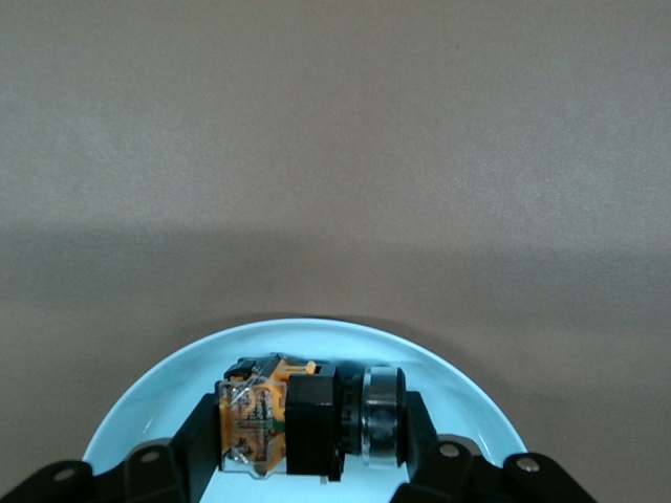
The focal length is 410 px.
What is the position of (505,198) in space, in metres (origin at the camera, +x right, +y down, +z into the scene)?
(0.066, -0.023, 0.159)

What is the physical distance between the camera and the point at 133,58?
6.29 inches

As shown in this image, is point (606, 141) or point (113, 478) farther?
point (606, 141)

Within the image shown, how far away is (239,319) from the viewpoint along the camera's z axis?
167 millimetres

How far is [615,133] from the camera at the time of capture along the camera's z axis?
0.16 metres

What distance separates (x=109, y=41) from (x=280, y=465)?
0.573 ft

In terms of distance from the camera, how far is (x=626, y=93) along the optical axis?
0.507 feet

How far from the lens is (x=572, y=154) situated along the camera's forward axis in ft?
0.52

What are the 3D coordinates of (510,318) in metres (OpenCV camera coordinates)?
(0.069, 0.025, 0.163)

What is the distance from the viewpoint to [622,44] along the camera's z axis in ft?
0.50

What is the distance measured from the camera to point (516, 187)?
159 mm

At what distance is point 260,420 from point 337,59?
0.14 m

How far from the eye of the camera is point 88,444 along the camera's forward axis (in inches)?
6.86

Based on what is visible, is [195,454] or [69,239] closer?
[195,454]

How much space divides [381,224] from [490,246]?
1.74 inches

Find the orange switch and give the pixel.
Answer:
[284, 424]

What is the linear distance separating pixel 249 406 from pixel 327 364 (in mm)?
34
